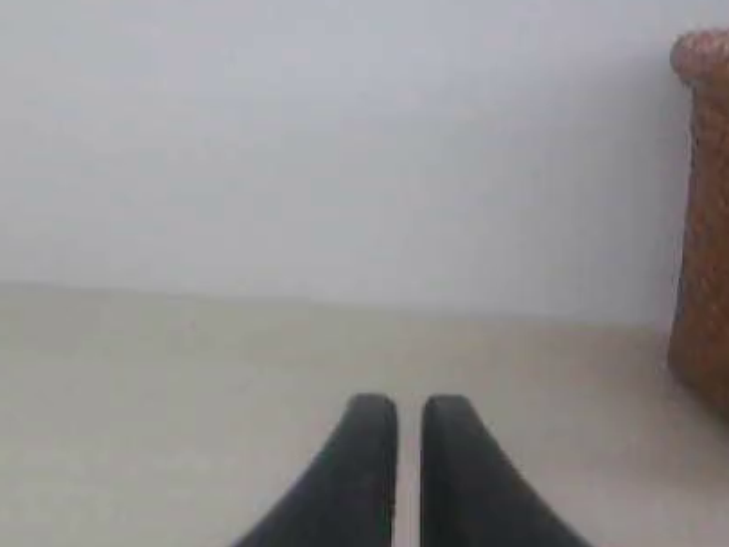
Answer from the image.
Q: What is the depth value of the surface at (167, 397)? Report lengths in centimetres. No need to be exact.
A: 58 centimetres
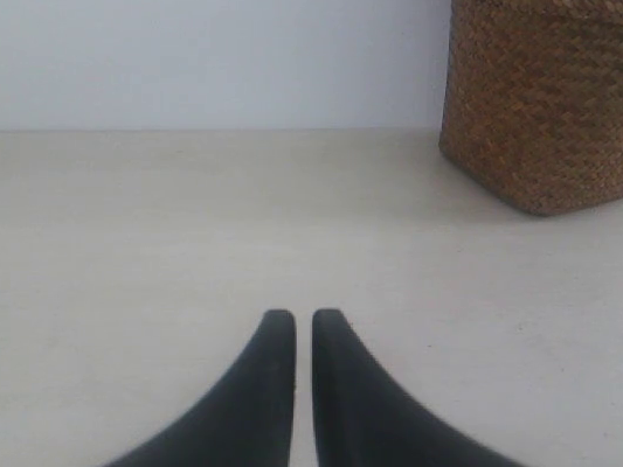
Q: What is the depth value of the surface at (477, 81)? Report lengths in centimetres. No need to be exact.
A: 50 centimetres
